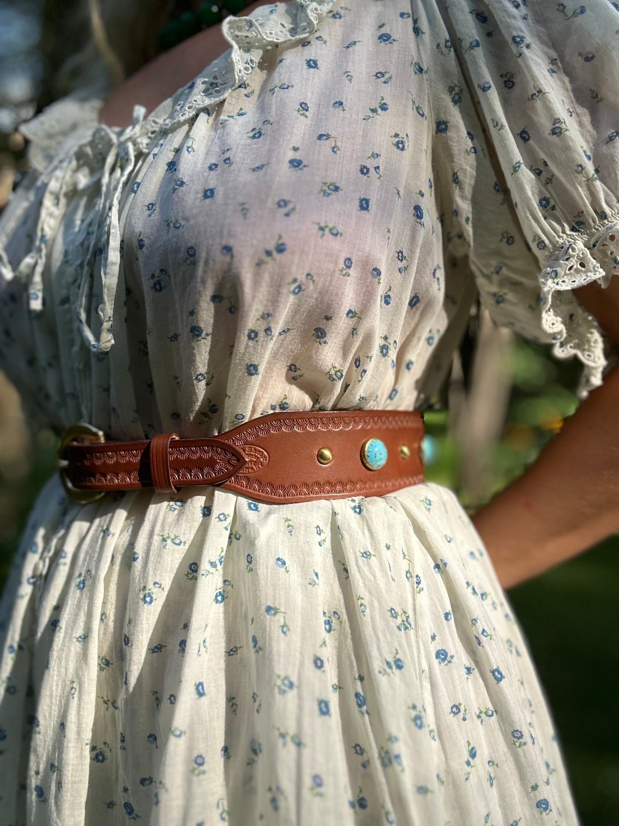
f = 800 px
Next: overall length of the belt keeper loop at (x=162, y=463). Answer in centimeters. Reply in plain English.
around 3.7 centimeters
What gripper opening do I need for the belt keeper loop at (x=162, y=463) in centimeters? Reply in plain English.
Somewhere near 1.2 centimeters.
From this vantage point, how far off is the brass belt buckle at (x=64, y=462) in centimeters? Reply in plain English.
The brass belt buckle at (x=64, y=462) sits about 59.6 centimeters away.
the brown leather belt at (x=257, y=458) how wide
Answer in centimeters. Reply in plain English.
Maybe 5.1 centimeters.
How long does the brass belt buckle at (x=64, y=462) measure from end to end in centimeters? Reply in plain English.
close to 5.6 centimeters
How distant is the brass belt buckle at (x=64, y=462) from the belt keeper loop at (x=162, y=463) in centimeters? Reply in plain English.
Just about 13.3 centimeters.
